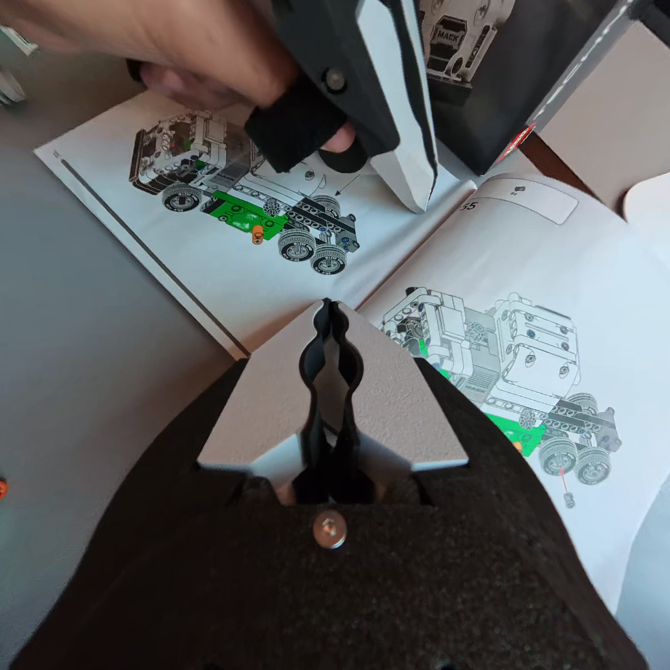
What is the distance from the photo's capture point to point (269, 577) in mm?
44

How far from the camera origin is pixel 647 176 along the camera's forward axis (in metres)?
0.20

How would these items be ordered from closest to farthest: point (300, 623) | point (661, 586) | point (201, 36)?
point (300, 623) < point (201, 36) < point (661, 586)

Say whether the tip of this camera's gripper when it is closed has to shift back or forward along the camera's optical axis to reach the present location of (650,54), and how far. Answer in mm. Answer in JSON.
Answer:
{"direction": "forward", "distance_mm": 73}

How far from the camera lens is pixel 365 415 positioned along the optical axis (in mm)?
75

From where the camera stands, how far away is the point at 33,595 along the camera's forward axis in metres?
0.12

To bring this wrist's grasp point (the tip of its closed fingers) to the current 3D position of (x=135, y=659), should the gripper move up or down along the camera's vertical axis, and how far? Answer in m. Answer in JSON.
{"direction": "down", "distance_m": 0.058}

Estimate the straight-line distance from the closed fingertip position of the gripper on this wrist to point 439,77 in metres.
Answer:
0.15

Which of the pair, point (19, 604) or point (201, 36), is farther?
point (19, 604)

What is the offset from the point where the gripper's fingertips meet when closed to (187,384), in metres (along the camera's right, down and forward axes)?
(-0.075, 0.040, -0.008)

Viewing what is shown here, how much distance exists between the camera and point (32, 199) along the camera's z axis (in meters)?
0.16

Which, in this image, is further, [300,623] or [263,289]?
[263,289]

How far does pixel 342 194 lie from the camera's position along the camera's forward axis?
0.17 metres

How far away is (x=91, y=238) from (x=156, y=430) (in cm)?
11.3

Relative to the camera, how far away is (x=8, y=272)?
0.15 m

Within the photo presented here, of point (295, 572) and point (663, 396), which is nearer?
point (295, 572)

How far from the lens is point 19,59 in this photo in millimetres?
179

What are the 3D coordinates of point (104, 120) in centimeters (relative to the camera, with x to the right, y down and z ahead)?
(-14.1, -13.1, 17.2)

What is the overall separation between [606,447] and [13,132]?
1.246 ft

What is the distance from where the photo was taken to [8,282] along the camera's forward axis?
14.8 cm

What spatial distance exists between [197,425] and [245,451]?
1.6 centimetres

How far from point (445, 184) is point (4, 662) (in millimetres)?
313

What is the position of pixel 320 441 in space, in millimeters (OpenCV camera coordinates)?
(-7, 51, 134)

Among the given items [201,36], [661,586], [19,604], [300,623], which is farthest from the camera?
[661,586]

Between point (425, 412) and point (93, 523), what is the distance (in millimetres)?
157

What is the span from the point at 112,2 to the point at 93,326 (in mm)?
128

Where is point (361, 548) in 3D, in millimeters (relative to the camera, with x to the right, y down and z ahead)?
(4, 36, 47)
